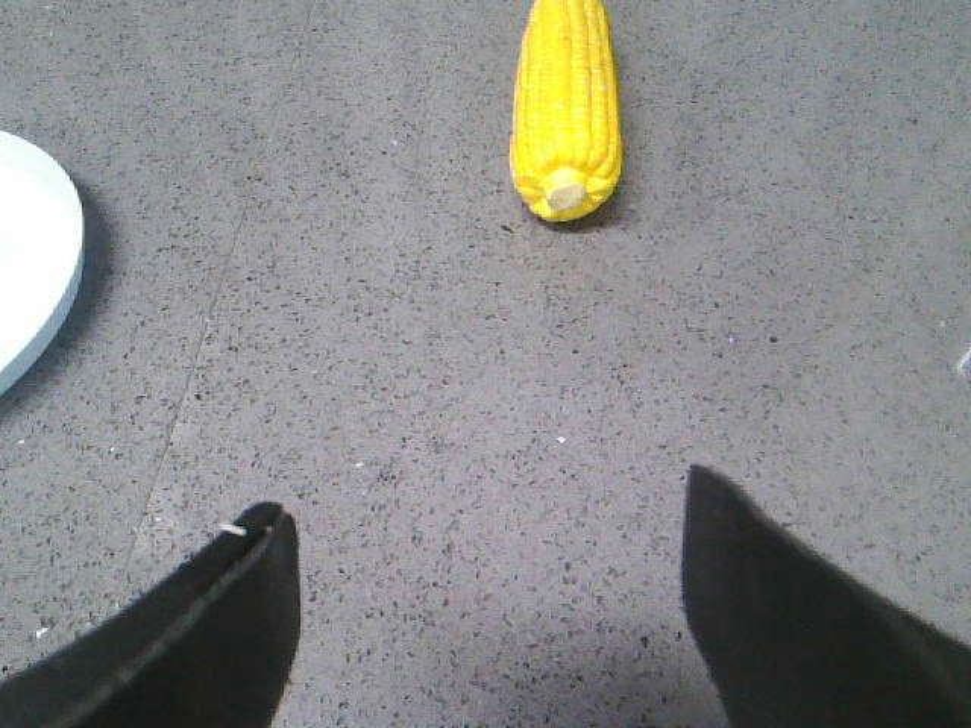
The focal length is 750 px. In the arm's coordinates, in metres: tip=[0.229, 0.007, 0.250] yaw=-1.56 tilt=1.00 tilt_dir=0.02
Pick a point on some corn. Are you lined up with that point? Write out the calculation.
Corn: at (565, 147)
Spot straight below the gripper: (508, 726)
Gap right in the image ≈ 0.030 m
Gap up in the image ≈ 0.211 m
Image right, in the arm's axes = (cos(yaw), sin(yaw)) = (cos(-1.56), sin(-1.56)) = (0.011, -1.000)
Image up, in the arm's axes = (-sin(yaw), cos(yaw)) = (1.000, 0.011)
Move = gap right * image right + gap up * image up = 0.030 * (0.011, -1.000) + 0.211 * (1.000, 0.011) = (0.211, -0.028) m
Target = tip + move = (0.229, 0.007) + (0.211, -0.028) = (0.440, -0.021) m
Distance to move = sqrt(0.211^2 + (-0.028)^2) = 0.213 m
Lined up (within 0.02 m)? 0.213 >= 0.02, so no
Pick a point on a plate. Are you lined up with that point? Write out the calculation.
Plate: at (41, 220)
Spot straight below the gripper: (508, 726)
Gap right in the image ≈ -0.203 m
Gap up in the image ≈ 0.203 m
Image right, in the arm's axes = (cos(yaw), sin(yaw)) = (cos(-1.56), sin(-1.56)) = (0.011, -1.000)
Image up, in the arm's axes = (-sin(yaw), cos(yaw)) = (1.000, 0.011)
Move = gap right * image right + gap up * image up = -0.203 * (0.011, -1.000) + 0.203 * (1.000, 0.011) = (0.201, 0.205) m
Target = tip + move = (0.229, 0.007) + (0.201, 0.205) = (0.430, 0.212) m
Distance to move = sqrt(0.201^2 + 0.205^2) = 0.287 m
Lined up (within 0.02 m)? 0.287 >= 0.02, so no
